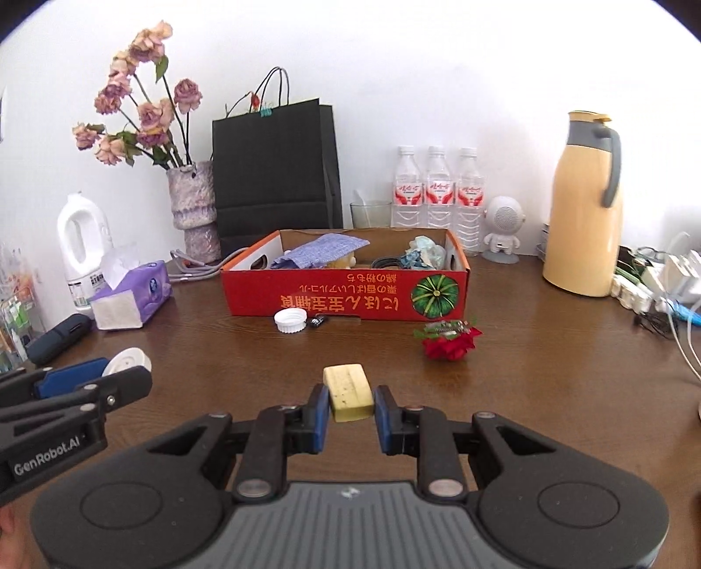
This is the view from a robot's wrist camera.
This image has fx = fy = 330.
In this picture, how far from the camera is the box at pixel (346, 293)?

39.8 cm

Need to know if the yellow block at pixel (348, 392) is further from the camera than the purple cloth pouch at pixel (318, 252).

Nope

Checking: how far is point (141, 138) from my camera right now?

47.7 cm

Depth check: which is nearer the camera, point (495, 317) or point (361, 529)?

Point (361, 529)

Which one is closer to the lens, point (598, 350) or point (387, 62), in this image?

Point (598, 350)

